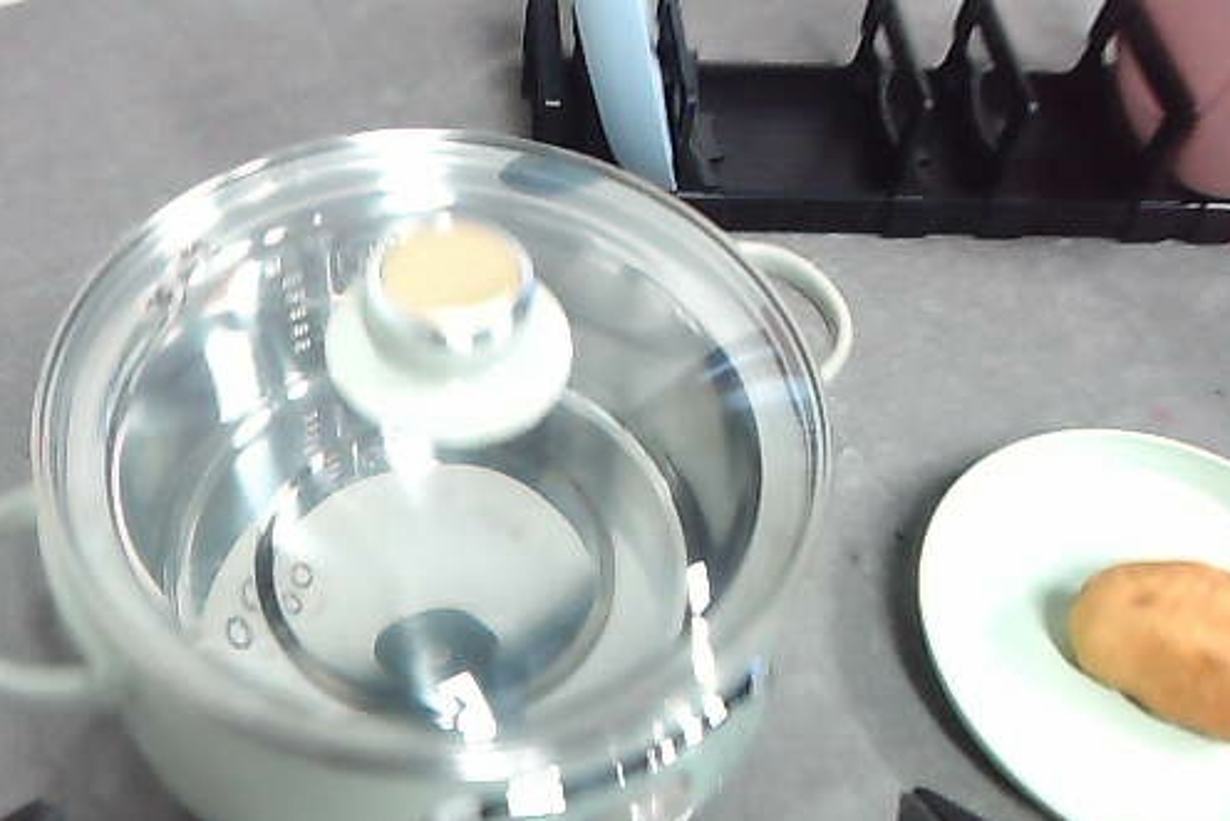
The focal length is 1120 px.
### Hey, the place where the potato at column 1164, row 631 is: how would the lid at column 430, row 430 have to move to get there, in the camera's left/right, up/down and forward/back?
right: 271 millimetres, down: 63 millimetres and forward: 123 millimetres

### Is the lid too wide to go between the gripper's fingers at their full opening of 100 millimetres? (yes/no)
yes

